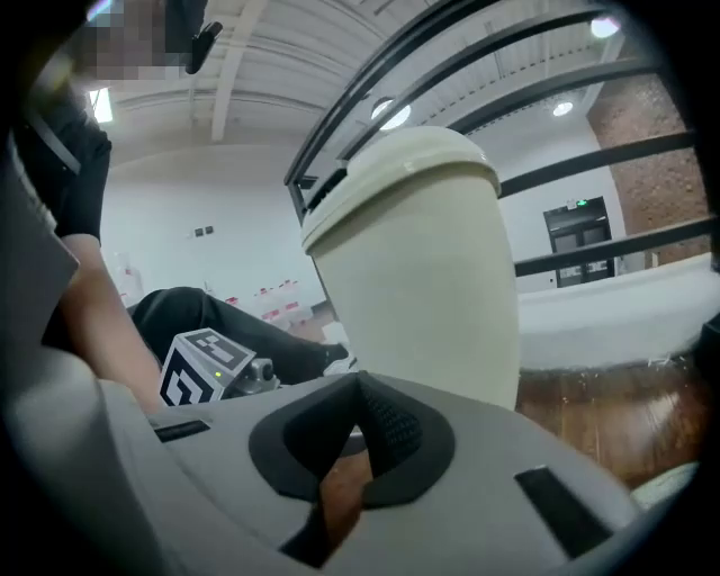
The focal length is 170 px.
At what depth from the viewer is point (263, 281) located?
6.564 ft

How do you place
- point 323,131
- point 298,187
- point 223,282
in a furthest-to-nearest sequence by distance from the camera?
point 223,282 → point 298,187 → point 323,131

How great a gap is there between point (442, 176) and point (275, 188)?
2.899 metres

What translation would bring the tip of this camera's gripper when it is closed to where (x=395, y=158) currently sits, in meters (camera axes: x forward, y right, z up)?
(0.007, 0.035, 0.154)

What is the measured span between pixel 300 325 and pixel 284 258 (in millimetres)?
948

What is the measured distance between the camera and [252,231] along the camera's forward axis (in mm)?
2000

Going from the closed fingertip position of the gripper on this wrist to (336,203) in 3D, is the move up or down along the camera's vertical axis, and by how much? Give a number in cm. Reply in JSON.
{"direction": "up", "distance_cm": 13.6}

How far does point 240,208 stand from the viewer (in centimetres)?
191.7

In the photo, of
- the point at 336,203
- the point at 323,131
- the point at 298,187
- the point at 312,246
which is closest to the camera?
the point at 336,203

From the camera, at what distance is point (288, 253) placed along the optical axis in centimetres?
225.6

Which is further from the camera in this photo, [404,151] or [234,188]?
[234,188]

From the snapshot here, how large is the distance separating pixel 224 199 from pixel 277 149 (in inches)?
53.37

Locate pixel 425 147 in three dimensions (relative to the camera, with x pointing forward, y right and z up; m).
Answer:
(0.105, 0.051, 0.107)

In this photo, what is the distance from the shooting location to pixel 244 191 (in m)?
1.962

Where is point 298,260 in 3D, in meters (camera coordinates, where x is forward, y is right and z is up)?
(2.331, -0.871, 0.373)

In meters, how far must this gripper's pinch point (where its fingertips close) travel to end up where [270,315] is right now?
2.092

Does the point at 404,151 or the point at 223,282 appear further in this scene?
the point at 223,282

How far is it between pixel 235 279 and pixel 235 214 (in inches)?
35.22

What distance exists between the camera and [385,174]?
115mm

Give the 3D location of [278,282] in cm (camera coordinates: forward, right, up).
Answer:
(210.9, -106.8, 4.8)

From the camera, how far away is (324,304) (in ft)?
8.188

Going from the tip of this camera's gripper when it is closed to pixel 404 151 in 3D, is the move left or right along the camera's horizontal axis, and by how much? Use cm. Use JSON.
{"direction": "right", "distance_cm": 4.2}

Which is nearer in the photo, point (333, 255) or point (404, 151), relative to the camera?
point (404, 151)

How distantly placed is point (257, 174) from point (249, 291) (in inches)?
70.04

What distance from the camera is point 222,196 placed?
5.805ft

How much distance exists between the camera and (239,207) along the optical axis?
1.908 m

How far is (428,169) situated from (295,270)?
237.4cm
